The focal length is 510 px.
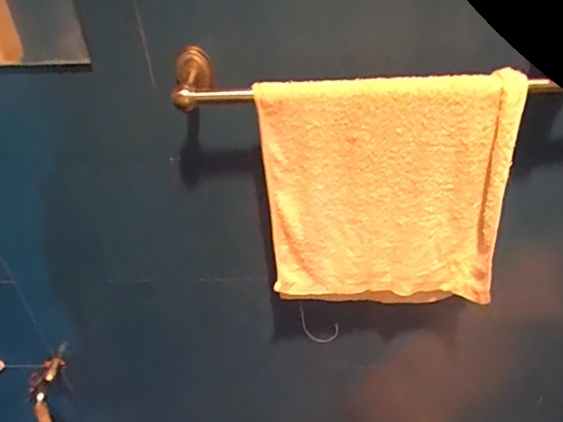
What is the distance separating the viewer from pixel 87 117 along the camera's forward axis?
0.81 m

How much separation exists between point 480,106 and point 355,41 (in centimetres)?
32.4

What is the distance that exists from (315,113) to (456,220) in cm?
25.4

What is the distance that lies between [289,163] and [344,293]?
245 mm

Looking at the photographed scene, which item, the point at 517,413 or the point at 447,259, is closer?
the point at 447,259

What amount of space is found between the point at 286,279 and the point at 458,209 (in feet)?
0.84

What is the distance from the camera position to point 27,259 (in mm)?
1044

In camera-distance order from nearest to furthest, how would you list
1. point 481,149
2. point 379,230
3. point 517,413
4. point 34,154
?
1. point 481,149
2. point 379,230
3. point 34,154
4. point 517,413

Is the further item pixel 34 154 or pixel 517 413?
pixel 517 413

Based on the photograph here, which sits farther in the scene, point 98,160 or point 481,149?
point 98,160

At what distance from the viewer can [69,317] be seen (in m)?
1.08

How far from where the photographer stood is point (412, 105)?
1.886ft

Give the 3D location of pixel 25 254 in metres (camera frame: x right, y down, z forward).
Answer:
(-0.519, 0.088, 1.042)

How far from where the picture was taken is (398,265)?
2.394 feet

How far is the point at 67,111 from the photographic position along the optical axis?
2.593 feet

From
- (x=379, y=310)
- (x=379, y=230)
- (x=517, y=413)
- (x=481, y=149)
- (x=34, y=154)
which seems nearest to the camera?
(x=481, y=149)

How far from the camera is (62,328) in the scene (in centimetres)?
108.4

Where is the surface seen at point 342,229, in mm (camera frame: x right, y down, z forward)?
(82, 25, 695)

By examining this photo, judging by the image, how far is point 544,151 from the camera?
0.70 m

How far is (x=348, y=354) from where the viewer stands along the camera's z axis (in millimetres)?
1020

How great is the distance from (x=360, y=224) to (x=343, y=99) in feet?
0.61

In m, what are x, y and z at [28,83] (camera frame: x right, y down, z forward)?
(-0.343, -0.173, 0.697)

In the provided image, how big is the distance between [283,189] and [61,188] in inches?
19.45
